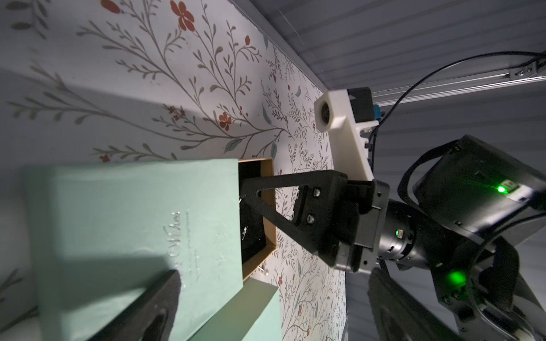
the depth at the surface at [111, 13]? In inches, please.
4.1

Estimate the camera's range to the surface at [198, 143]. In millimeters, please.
152

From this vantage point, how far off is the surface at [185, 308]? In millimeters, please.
102

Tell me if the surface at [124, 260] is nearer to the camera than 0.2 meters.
yes

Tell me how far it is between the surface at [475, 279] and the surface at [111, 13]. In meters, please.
0.301

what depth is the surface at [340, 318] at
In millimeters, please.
615

